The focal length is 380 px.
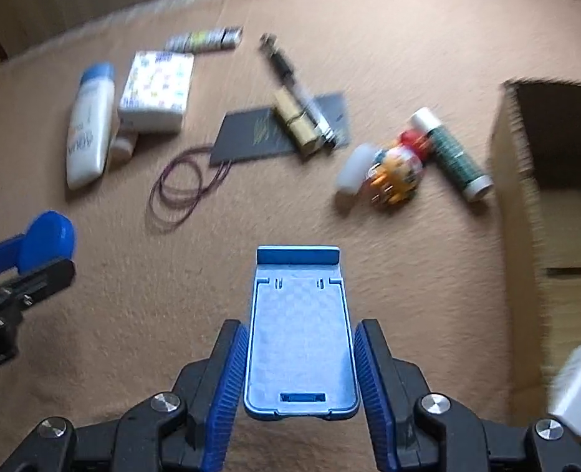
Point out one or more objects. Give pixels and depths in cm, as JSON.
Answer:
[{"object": "tan carpet", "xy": [98, 317], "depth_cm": 23.9}, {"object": "blue stand", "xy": [301, 341], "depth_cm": 12.4}]

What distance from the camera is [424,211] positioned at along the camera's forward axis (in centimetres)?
22.0

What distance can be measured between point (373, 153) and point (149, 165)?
17.4 cm

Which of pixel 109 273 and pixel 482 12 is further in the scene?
pixel 482 12

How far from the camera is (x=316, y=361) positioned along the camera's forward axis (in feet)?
0.39

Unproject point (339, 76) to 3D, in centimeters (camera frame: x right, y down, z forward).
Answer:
(3.8, -12.5, 28.2)

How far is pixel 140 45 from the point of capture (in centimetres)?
37.6

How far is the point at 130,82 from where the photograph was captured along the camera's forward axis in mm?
275

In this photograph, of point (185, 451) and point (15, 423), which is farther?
point (15, 423)

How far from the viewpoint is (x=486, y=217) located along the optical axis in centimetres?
20.8

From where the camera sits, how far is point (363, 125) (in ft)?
0.84

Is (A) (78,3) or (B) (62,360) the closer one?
(B) (62,360)

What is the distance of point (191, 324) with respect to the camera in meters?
0.22

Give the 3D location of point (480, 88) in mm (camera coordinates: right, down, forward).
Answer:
(143, -111, 249)

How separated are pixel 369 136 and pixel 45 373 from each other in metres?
0.29

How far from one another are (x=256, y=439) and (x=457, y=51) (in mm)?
316

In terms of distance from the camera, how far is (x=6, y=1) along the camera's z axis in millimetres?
418

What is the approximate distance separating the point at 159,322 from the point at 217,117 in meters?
0.16
